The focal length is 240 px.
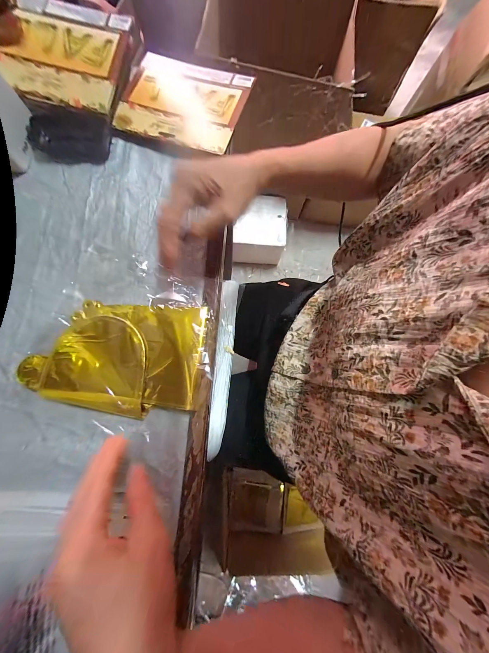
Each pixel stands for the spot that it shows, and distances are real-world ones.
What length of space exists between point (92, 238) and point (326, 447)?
1.378ft

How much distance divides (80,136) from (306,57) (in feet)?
4.167

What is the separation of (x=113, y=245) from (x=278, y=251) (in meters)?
0.785

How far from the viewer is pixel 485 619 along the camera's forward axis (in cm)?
13.1

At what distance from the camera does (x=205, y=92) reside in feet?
1.249

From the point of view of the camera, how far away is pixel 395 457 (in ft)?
0.595

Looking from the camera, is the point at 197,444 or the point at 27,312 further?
the point at 27,312

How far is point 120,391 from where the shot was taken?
0.298 m

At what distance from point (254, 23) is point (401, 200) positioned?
116.4 centimetres

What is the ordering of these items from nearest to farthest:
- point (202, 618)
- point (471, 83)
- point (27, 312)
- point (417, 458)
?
point (417, 458) < point (27, 312) < point (202, 618) < point (471, 83)

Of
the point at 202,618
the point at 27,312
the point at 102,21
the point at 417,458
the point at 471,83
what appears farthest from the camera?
the point at 471,83

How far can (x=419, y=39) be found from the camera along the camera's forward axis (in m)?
0.857

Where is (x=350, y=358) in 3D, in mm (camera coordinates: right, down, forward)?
(109, 33, 240)

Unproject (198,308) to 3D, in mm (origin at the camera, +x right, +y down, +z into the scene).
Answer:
(-60, -23, 308)

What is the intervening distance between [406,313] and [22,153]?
21.81 inches

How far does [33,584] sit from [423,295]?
1.572 feet

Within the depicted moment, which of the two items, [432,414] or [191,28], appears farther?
[191,28]

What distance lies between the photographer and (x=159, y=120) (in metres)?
0.373

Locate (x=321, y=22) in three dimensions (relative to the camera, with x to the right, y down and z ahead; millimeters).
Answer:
(294, -1160, 909)

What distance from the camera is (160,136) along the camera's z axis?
0.367 m

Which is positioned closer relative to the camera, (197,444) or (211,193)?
(211,193)

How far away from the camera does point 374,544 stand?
190mm

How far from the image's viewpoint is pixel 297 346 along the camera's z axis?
1.171ft
